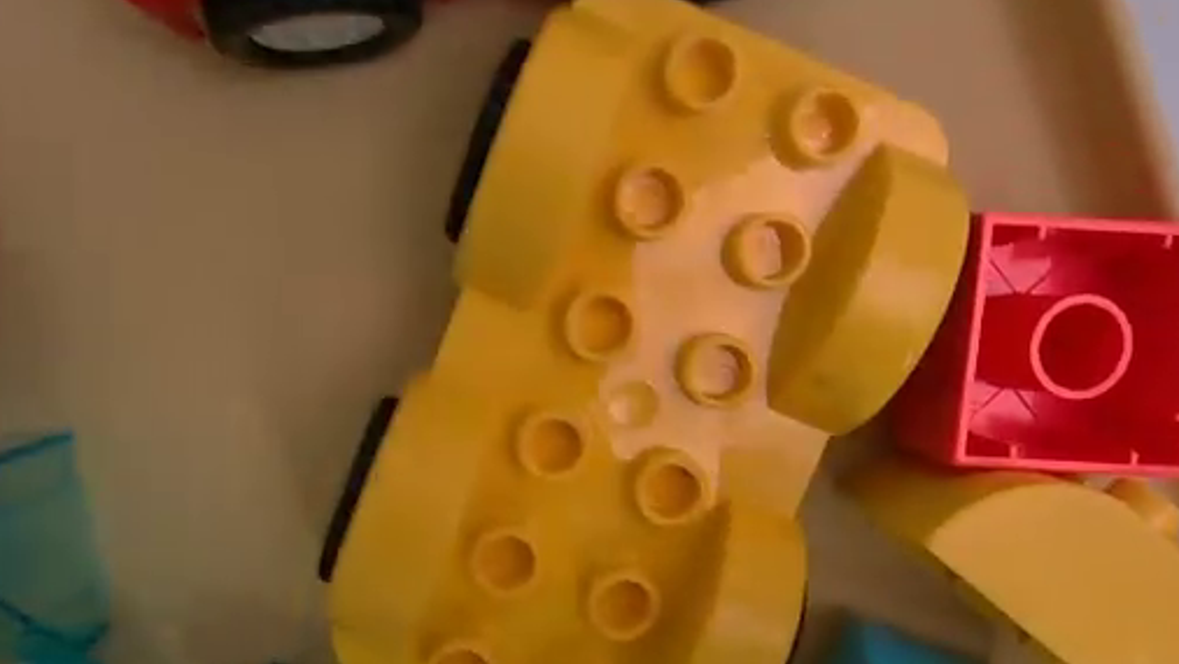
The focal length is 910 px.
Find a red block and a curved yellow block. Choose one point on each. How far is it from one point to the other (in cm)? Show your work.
Red block: at (1084, 355), depth ≈ 11.9 cm
Curved yellow block: at (1107, 602), depth ≈ 11.0 cm
Gap in the image plane ≈ 3.1 cm
Depth gap = 11.9 - 11.0 = 0.9 cm
Distance = sqrt(gap in the image plane^2 + depth gap^2) = sqrt(3.1^2 + 0.9^2) = 3.2 cm
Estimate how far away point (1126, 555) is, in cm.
10.9
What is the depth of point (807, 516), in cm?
14.0
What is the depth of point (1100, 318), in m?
0.116
